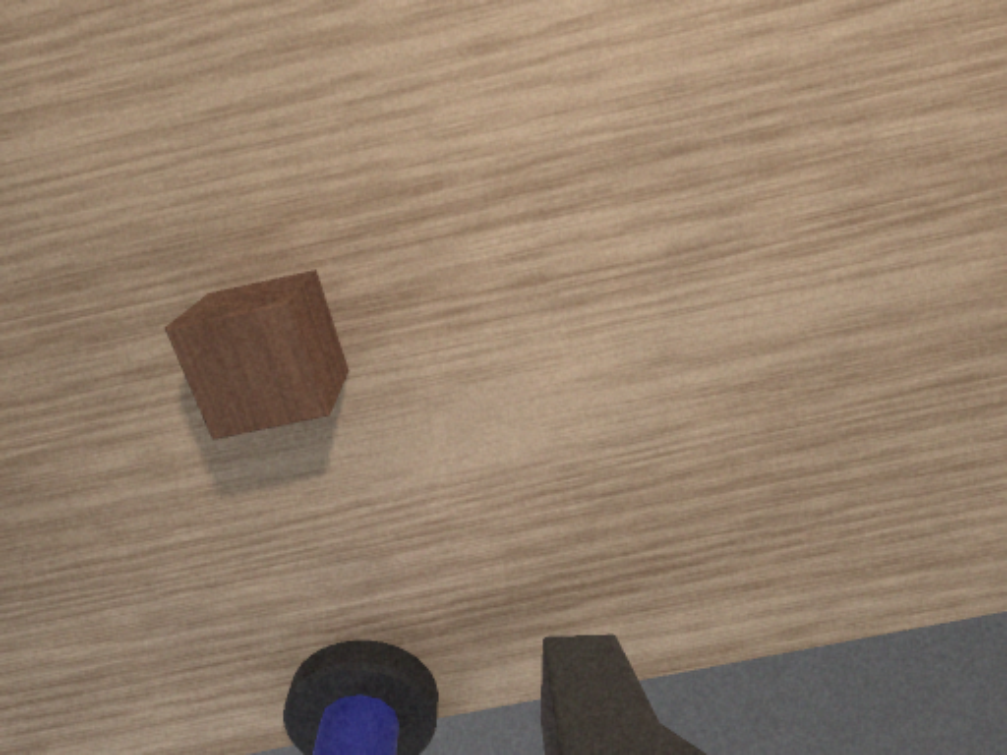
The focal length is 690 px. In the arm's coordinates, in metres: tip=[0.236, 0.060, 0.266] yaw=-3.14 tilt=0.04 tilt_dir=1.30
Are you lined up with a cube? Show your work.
Cube: pixel (260, 354)
Spot straight below the gripper: (417, 242)
Offset right in the image ≈ -0.060 m
Offset up in the image ≈ -0.034 m
Image right, in the arm's axes = (cos(yaw), sin(yaw)) = (cos(-3.14), sin(-3.14)) = (-1.000, -0.002)
Image up, in the arm's axes = (-sin(yaw), cos(yaw)) = (0.002, -1.000)
Move = offset right × image right + offset up × image up = -0.060 × (-1.000, -0.002) + (-0.034) × (0.002, -1.000) = (0.060, 0.034) m
Target = tip + move = (0.236, 0.060) + (0.060, 0.034) = (0.296, 0.094) m
Length of the move = √(0.060² + 0.034²) = 0.069 m
Lined up (within 0.02 m)? 0.069 ≥ 0.02, so no
